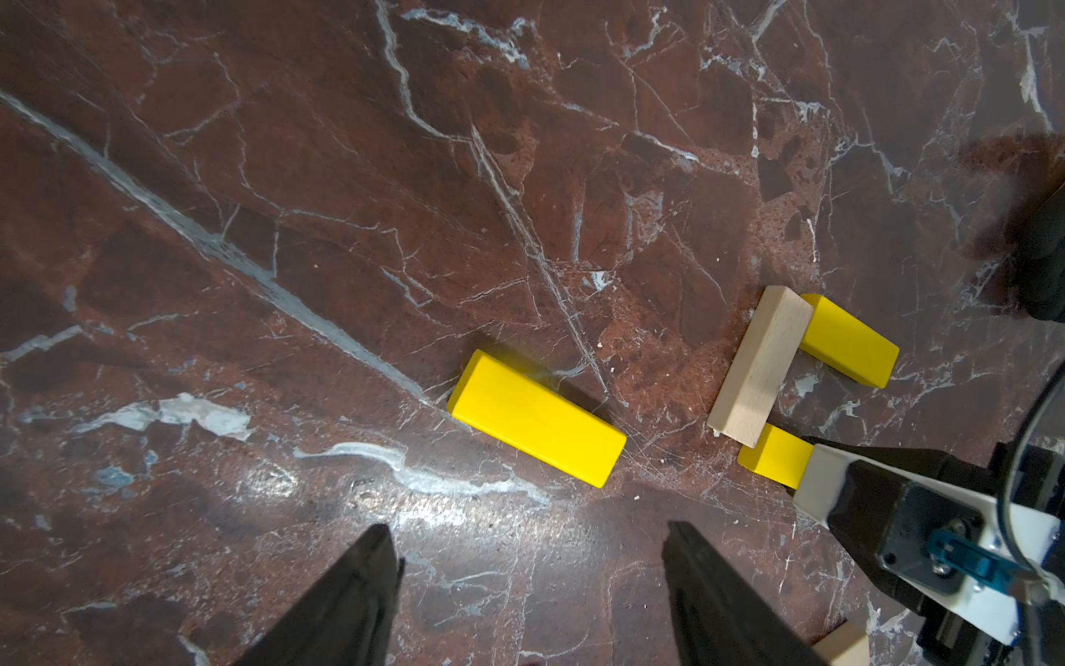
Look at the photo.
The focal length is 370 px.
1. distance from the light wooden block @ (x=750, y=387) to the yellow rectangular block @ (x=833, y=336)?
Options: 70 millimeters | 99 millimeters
70 millimeters
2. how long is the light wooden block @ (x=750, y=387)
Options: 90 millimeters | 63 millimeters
90 millimeters
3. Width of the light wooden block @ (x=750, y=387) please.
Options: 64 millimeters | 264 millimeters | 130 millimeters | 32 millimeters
32 millimeters
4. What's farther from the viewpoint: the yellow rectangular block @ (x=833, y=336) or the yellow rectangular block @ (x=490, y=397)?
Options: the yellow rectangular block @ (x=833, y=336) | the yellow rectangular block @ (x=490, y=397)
the yellow rectangular block @ (x=833, y=336)
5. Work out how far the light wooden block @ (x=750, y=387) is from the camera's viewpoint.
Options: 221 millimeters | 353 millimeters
221 millimeters
